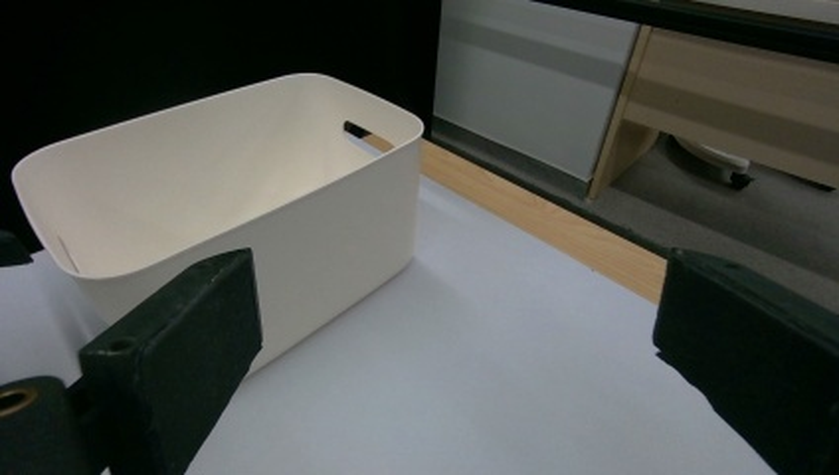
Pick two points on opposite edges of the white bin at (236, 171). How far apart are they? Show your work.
Physical span: about 23.0 cm
Opposite edges: (75, 279), (419, 179)
Span in the image = sqrt((419 - 75)^2 + (279 - 179)^2) = 358 px
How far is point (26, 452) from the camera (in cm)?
4.9
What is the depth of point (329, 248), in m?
0.31
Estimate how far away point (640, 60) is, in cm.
125.4
